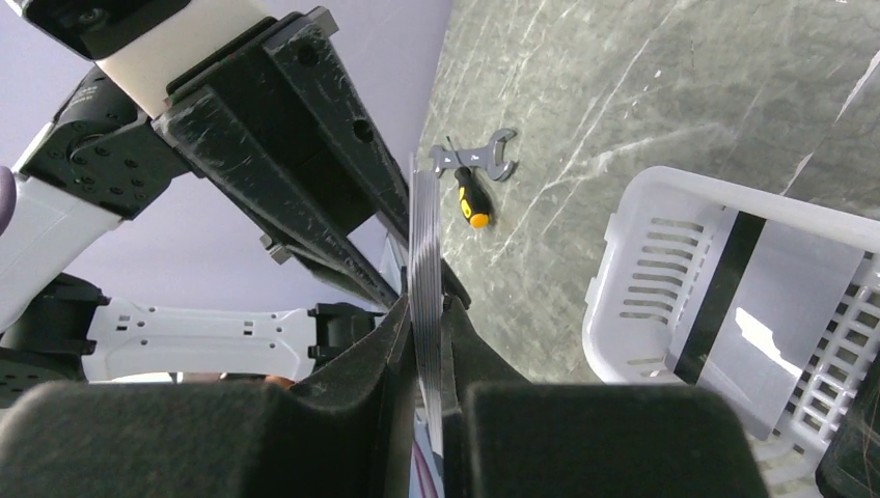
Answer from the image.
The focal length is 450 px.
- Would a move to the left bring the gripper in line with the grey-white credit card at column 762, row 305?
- No
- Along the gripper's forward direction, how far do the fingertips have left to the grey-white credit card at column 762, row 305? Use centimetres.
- The grey-white credit card at column 762, row 305 is 1.9 centimetres ahead.
